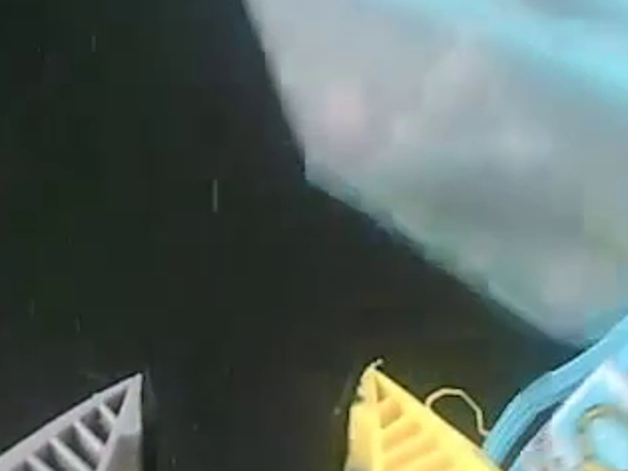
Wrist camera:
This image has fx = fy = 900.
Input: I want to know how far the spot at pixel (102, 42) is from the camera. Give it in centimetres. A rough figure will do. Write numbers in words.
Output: thirty-nine centimetres
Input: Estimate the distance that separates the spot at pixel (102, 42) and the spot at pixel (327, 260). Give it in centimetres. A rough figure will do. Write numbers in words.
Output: fourteen centimetres
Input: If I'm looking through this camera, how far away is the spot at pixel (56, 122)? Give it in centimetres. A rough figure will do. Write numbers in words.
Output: thirty-eight centimetres
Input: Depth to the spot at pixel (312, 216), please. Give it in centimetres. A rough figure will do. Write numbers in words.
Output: thirty-six centimetres
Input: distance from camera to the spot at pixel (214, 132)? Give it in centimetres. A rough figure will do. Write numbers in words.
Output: thirty-eight centimetres
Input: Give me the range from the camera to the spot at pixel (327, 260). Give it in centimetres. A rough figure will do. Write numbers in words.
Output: thirty-six centimetres
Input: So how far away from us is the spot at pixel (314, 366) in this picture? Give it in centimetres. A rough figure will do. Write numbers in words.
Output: thirty-four centimetres
